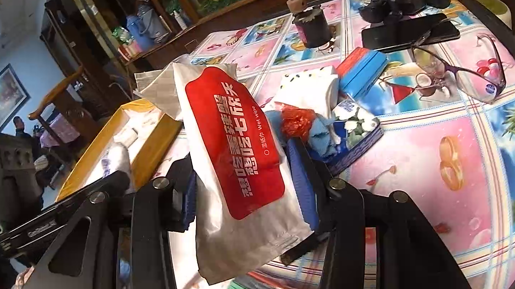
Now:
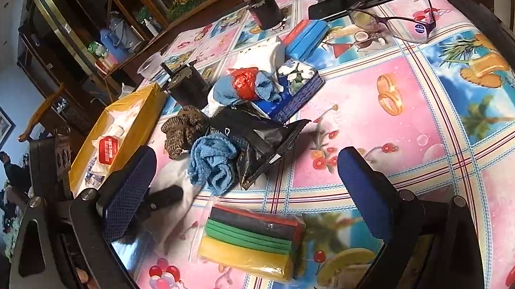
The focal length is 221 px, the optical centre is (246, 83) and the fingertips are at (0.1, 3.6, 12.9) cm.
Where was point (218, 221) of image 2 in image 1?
out of view
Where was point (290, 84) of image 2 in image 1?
[349, 136]
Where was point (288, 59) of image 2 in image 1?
[344, 97]
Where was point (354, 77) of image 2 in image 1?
[416, 134]
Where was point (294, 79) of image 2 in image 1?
[353, 130]
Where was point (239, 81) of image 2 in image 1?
[291, 127]
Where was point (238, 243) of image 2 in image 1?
out of view
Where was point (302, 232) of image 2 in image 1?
out of view
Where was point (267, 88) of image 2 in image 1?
[324, 140]
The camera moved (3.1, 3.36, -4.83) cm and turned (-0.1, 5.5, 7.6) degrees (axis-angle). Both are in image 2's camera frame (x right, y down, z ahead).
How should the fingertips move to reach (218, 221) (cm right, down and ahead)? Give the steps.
In image 1: out of view, so can't triangulate
Depth by eye ≈ 15.1 cm
Right of the camera ≈ -2.2 cm
Down from the camera ≈ 11.0 cm
Offset = (right, down, depth) − fingertips = (-2.2, 11.0, 15.1) − (0.1, 3.6, 12.9) = (-2.3, 7.4, 2.2) cm
Is that point where the fingertips would close? no
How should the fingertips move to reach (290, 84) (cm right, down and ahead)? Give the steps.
In image 1: (349, 136)
Lens distortion: too large to triangulate
Depth by eye ≈ 23.0 cm
Right of the camera = (x − centre x) × depth / focal length = (290 − 246) × 23.0 / 221 = 4.6 cm
Down from the camera = (y − centre y) × depth / focal length = (84 − 83) × 23.0 / 221 = 0.1 cm
Offset = (right, down, depth) − fingertips = (4.6, 0.1, 23.0) − (0.1, 3.6, 12.9) = (4.5, -3.5, 10.1) cm
Is that point where the fingertips would close? no
